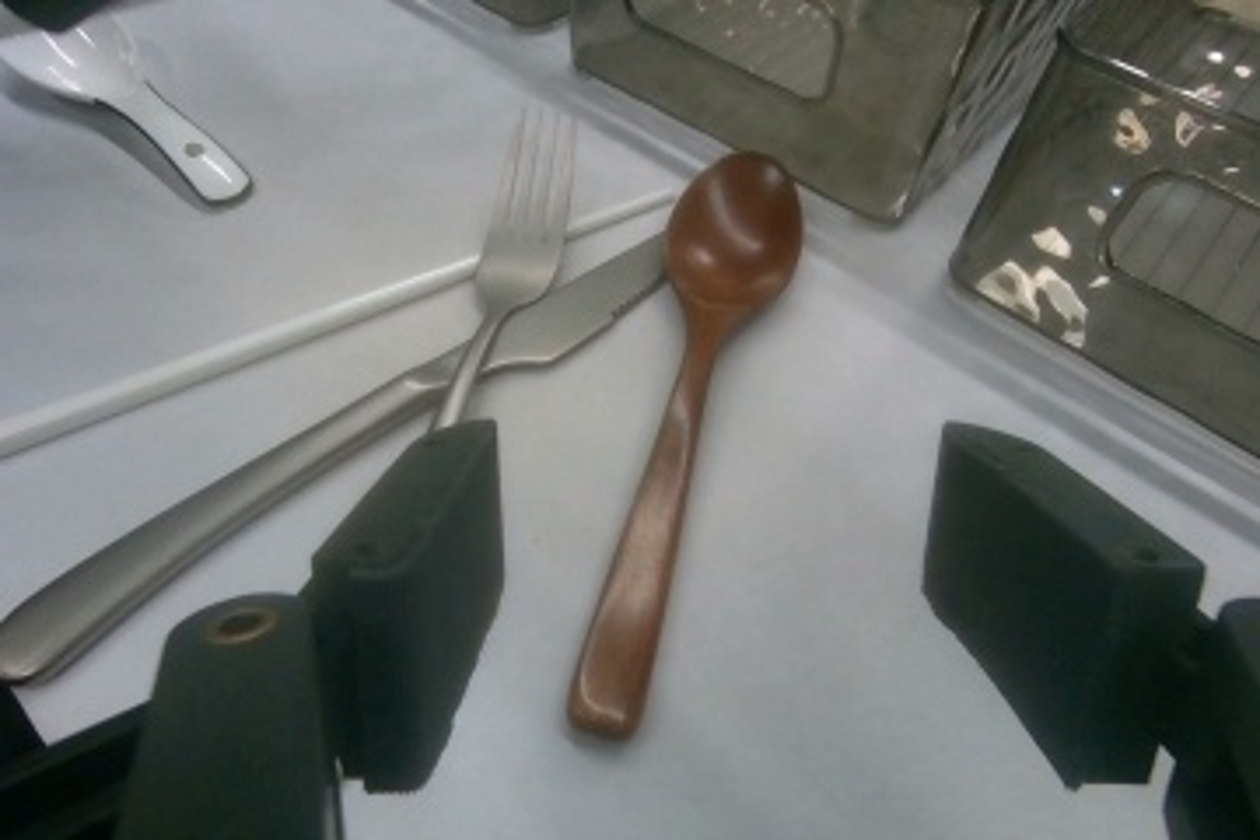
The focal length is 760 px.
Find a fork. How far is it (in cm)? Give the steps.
Pixel: (530, 204)
Edges: (479, 268), (547, 287)
Size in the image = √((547 - 479)² + (287 - 268)²) = 71 px
Actual size ≈ 2.2 cm
Distance = focal length × actual size / size in the image = 760 × 2.2 / 71 = 23.5 cm
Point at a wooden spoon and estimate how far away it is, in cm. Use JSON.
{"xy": [733, 250], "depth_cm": 22.1}
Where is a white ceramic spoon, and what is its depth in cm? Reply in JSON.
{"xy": [78, 61], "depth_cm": 27.2}
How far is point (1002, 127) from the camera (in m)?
0.29
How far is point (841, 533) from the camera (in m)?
0.19
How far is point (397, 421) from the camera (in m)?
0.20
